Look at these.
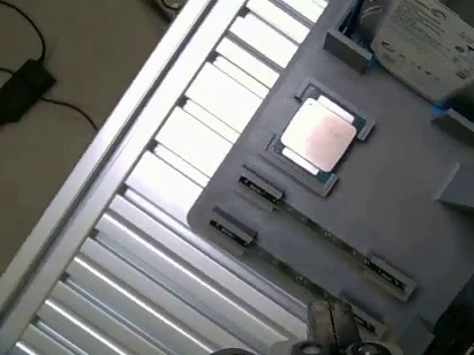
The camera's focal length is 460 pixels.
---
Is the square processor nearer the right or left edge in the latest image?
Right.

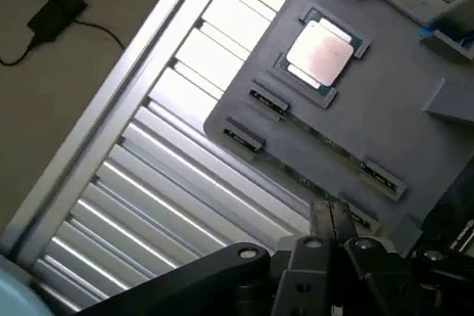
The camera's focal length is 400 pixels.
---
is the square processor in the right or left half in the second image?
Right.

